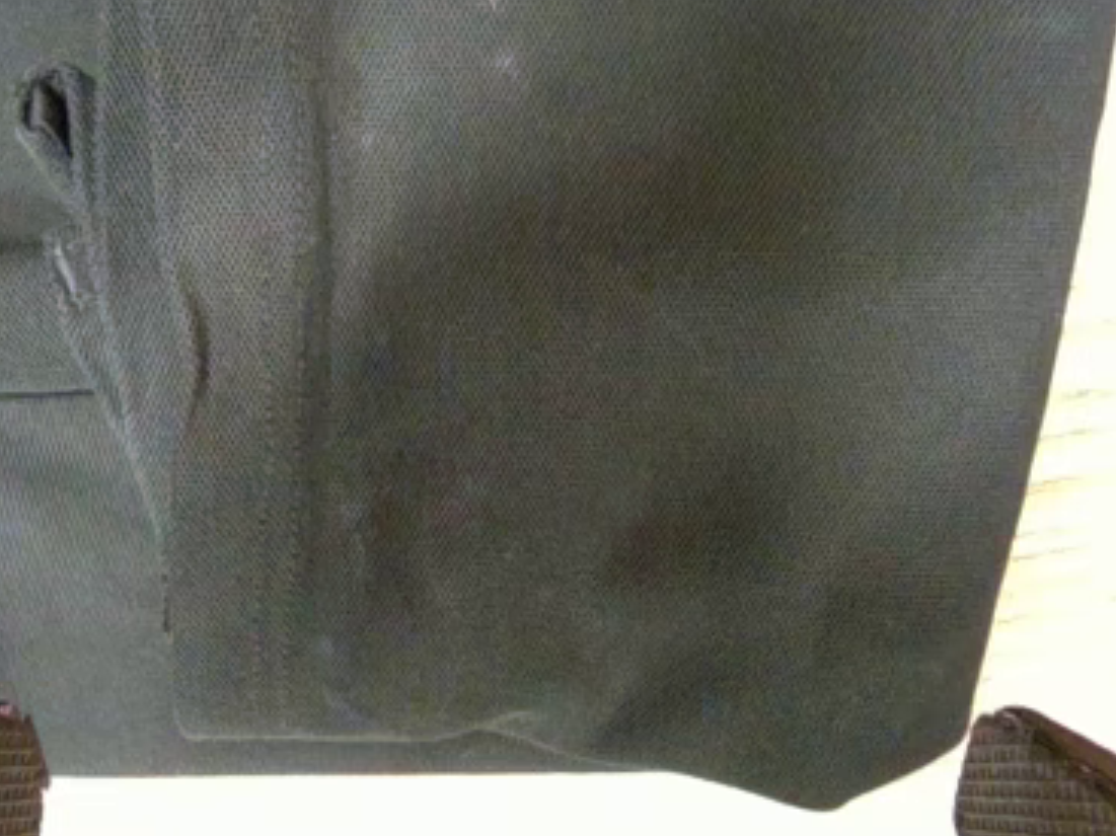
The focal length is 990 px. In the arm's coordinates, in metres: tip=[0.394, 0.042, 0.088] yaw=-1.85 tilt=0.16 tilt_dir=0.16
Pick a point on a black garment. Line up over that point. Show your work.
Black garment: pixel (491, 460)
Spot straight below the gripper: (531, 472)
Gap right in the picture ≈ -0.007 m
Gap up in the picture ≈ 0.002 m
Picture right, in the arm's axes = (cos(yaw), sin(yaw)) = (cos(-1.85), sin(-1.85)) = (-0.276, -0.961)
Picture up, in the arm's axes = (-sin(yaw), cos(yaw)) = (0.961, -0.276)
Move = gap right × picture right + gap up × picture up = -0.007 × (-0.276, -0.961) + 0.002 × (0.961, -0.276) = (0.004, 0.006) m
New position = tip + move = (0.394, 0.042) + (0.004, 0.006) = (0.398, 0.048) m
Length of the move = √(0.004² + 0.006²) = 0.007 m
Lined up before moving (within 0.02 m)? 0.007 < 0.02, so yes
